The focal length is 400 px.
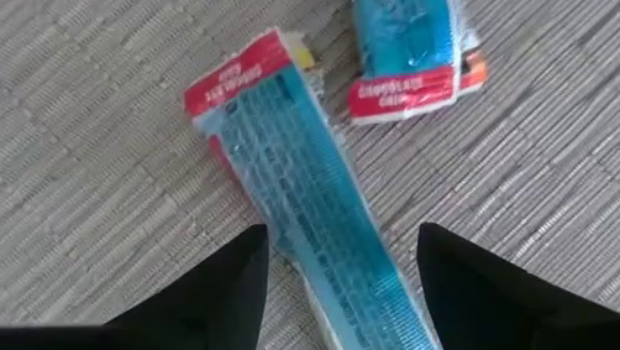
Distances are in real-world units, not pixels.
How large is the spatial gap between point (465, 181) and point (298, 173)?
0.059m

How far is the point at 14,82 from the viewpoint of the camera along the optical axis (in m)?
0.114

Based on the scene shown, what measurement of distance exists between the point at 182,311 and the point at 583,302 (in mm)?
64

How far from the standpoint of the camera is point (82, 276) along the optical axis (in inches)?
4.62

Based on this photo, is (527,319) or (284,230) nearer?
(527,319)

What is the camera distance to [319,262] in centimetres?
10.7

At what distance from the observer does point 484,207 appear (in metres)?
0.131

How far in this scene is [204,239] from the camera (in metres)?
0.121

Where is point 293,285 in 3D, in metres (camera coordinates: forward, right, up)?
(0.125, -0.005, -0.034)

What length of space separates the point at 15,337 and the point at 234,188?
0.088 m

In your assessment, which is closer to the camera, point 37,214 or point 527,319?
point 527,319

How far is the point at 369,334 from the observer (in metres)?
0.108

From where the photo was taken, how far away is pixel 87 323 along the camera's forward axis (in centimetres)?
12.1

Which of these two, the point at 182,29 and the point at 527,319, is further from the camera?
the point at 182,29

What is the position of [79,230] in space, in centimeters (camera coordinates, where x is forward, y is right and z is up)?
(11.7, -6.8, -1.6)

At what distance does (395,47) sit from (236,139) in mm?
51

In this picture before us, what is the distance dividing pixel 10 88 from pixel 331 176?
0.316ft

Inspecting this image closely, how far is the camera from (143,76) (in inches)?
4.65

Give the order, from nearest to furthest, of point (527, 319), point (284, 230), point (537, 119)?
point (527, 319) → point (284, 230) → point (537, 119)

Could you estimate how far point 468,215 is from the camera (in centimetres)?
13.1

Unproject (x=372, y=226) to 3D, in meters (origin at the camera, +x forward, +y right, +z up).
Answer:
(0.107, 0.017, -0.014)

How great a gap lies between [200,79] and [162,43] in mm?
18

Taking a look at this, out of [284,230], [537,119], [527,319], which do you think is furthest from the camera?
[537,119]
